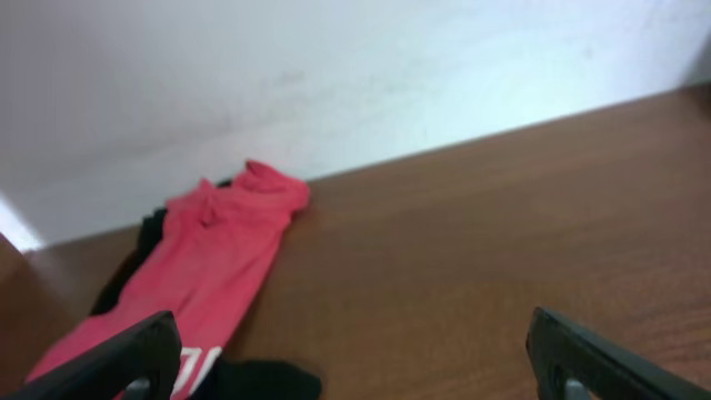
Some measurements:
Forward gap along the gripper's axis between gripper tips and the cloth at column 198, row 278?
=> 10.2 inches
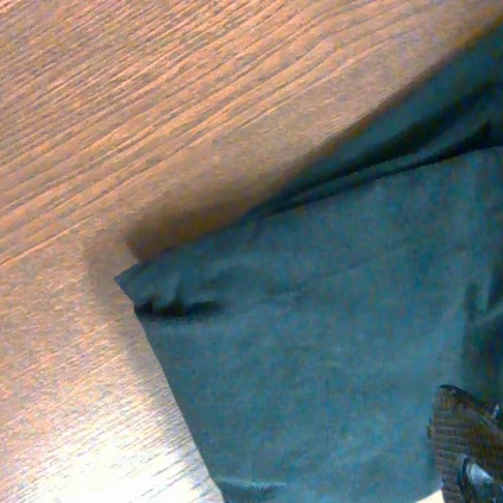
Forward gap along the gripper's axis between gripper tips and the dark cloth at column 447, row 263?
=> 4.7 inches
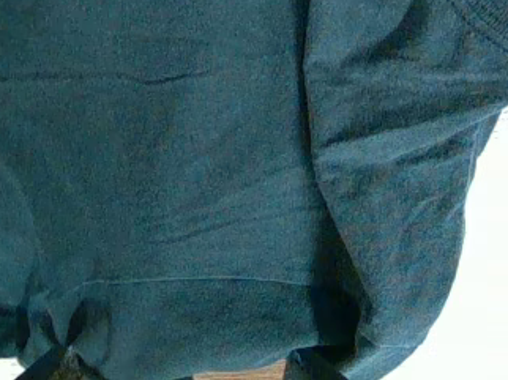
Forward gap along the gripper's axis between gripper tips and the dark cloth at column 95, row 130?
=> 6.4 inches
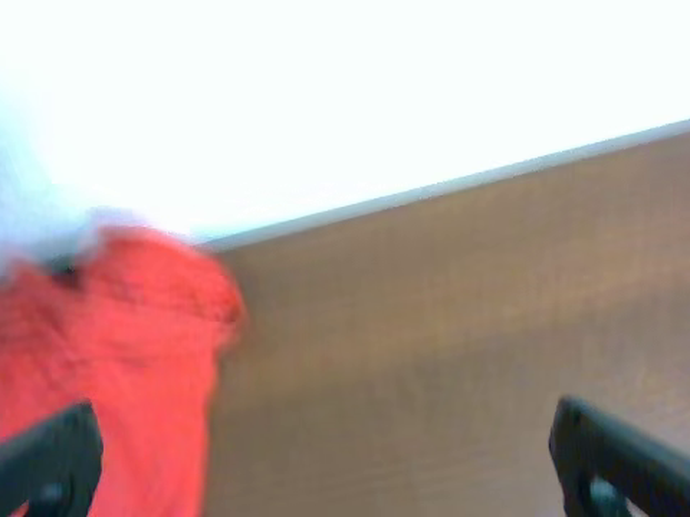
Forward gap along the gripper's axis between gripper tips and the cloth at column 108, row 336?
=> 8.8 inches
